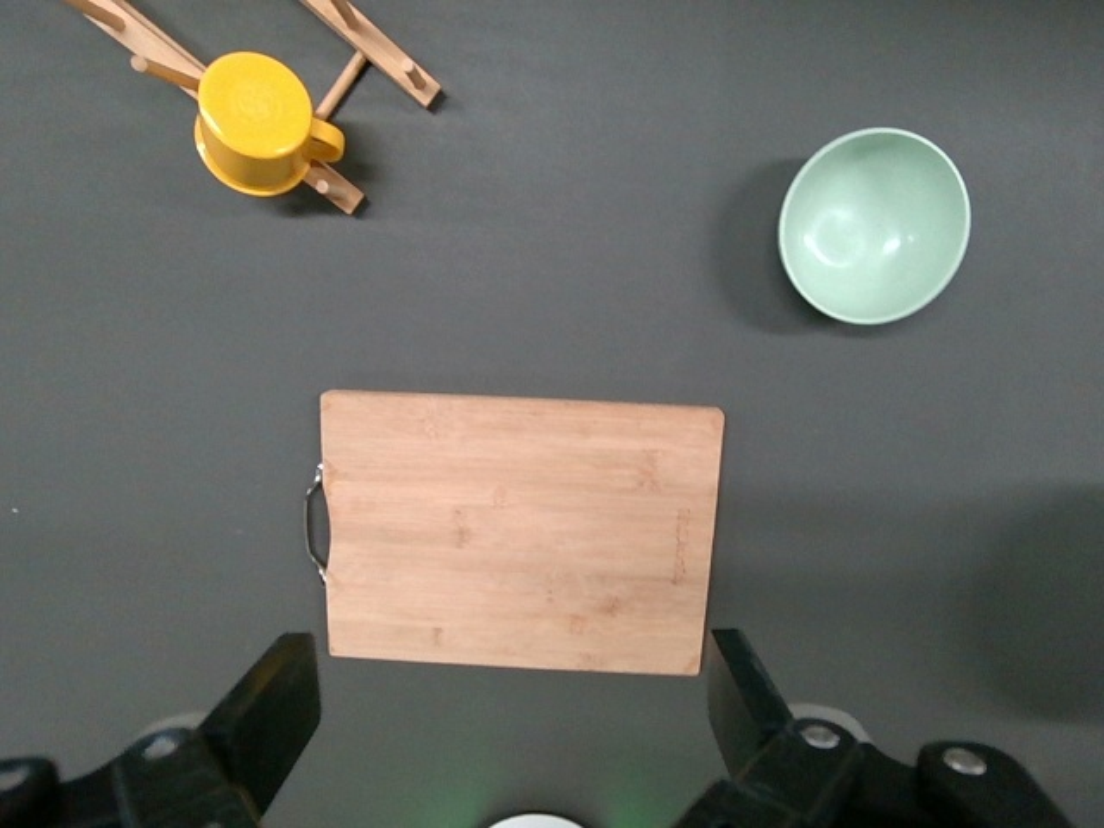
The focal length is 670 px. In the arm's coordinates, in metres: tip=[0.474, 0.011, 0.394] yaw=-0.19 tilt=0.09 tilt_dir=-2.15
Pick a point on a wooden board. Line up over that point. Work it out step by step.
Wooden board: pixel (511, 533)
Spot straight below the gripper: (560, 416)
Gap right in the image ≈ -0.044 m
Gap up in the image ≈ -0.101 m
Image right, in the arm's axes = (cos(yaw), sin(yaw)) = (cos(-0.19), sin(-0.19)) = (0.982, -0.189)
Image up, in the arm's axes = (-sin(yaw), cos(yaw)) = (0.189, 0.982)
Move = gap right × image right + gap up × image up = -0.044 × (0.982, -0.189) + (-0.101) × (0.189, 0.982) = (-0.062, -0.091) m
New position = tip + move = (0.474, 0.011) + (-0.062, -0.091) = (0.412, -0.080) m
Distance to move = √((-0.062)² + (-0.091)²) = 0.110 m
Already lined up (within 0.02 m)? 0.110 ≥ 0.02, so no
